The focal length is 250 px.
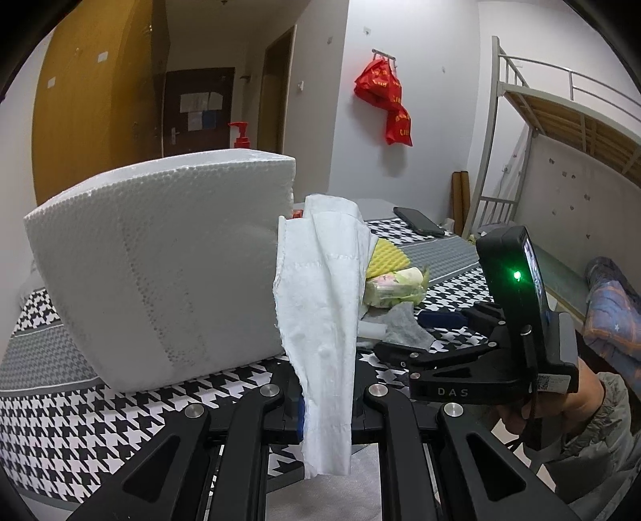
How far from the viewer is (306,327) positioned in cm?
8.6

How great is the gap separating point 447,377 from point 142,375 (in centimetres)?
21.9

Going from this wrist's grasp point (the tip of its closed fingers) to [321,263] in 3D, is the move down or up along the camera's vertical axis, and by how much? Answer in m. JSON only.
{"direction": "up", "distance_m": 0.041}

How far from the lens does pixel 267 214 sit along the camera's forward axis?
0.142 metres

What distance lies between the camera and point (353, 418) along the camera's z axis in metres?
0.071

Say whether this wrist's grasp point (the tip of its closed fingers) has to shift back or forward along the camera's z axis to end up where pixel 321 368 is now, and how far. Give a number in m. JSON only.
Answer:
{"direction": "back", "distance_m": 0.051}

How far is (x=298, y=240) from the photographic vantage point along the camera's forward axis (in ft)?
0.333

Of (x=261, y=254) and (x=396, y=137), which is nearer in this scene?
(x=261, y=254)

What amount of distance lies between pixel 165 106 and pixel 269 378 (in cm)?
393.7

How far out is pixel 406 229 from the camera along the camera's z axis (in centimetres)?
51.9

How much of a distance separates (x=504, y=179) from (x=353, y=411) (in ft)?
8.306

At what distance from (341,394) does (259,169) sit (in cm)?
11.8

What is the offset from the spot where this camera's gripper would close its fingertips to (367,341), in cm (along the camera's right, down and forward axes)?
(4.2, 2.3, 9.2)

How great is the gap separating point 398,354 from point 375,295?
81mm

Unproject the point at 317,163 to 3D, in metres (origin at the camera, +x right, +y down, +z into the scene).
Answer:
(-0.031, -0.752, 1.487)

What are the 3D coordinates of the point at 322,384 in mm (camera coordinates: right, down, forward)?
(0, 35, 77)

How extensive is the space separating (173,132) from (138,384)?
3.843m

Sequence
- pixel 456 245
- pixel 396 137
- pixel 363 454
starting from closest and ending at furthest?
pixel 363 454 < pixel 456 245 < pixel 396 137

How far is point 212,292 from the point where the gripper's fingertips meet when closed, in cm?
7.6

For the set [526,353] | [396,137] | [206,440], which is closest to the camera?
[206,440]

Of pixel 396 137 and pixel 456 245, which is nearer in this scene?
pixel 456 245

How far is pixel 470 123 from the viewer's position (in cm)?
170.8

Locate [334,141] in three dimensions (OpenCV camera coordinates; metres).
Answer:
(0.071, -0.805, 1.286)

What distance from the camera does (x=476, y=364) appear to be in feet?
0.427

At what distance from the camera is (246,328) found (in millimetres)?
178

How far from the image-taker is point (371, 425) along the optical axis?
6.7 centimetres

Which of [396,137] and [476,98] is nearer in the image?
[396,137]
